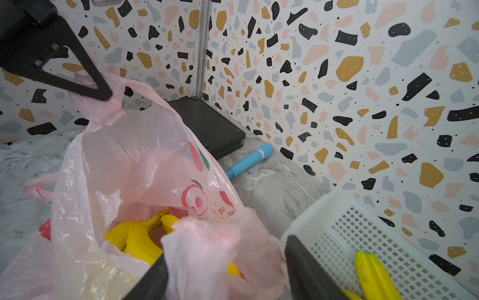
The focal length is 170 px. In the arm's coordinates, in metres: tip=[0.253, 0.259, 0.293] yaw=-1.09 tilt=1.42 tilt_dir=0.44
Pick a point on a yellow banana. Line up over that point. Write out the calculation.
Yellow banana: pixel (376, 282)
Spot straight below the gripper: (237, 244)
Error right in the image ~ 0.332 m
Error up in the image ~ 0.079 m (as if seen from straight overhead; perspective puts the point's pixel below the landing spot)
Image right, in the arm's axes = (cos(yaw), sin(yaw)) = (cos(-1.09), sin(-1.09)) = (0.462, -0.887)
Image up, in the arm's axes = (-sin(yaw), cos(yaw)) = (0.887, 0.462)
Move = error right * image right + error up * image up = 0.332 * (0.462, -0.887) + 0.079 * (0.887, 0.462) = (0.223, -0.258) m
Goal = tip + move = (0.253, 0.259) + (0.223, -0.258) = (0.476, 0.001) m
Length of the move = sqrt(0.223**2 + (-0.258)**2) = 0.341 m
Lined up before moving (within 0.02 m)? 0.341 >= 0.02, so no
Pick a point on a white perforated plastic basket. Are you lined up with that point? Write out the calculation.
White perforated plastic basket: pixel (335, 228)
Spot straight below the gripper: (237, 244)
Error right in the image ~ 0.311 m
Error up in the image ~ 0.193 m
Image right, in the arm's axes = (cos(yaw), sin(yaw)) = (cos(-1.09), sin(-1.09)) = (0.462, -0.887)
Image up, in the arm's axes = (-sin(yaw), cos(yaw)) = (0.887, 0.462)
Move = error right * image right + error up * image up = 0.311 * (0.462, -0.887) + 0.193 * (0.887, 0.462) = (0.315, -0.187) m
Goal = tip + move = (0.253, 0.259) + (0.315, -0.187) = (0.568, 0.072) m
Length of the move = sqrt(0.315**2 + (-0.187)**2) = 0.366 m
Lined up (within 0.02 m)? 0.366 >= 0.02, so no
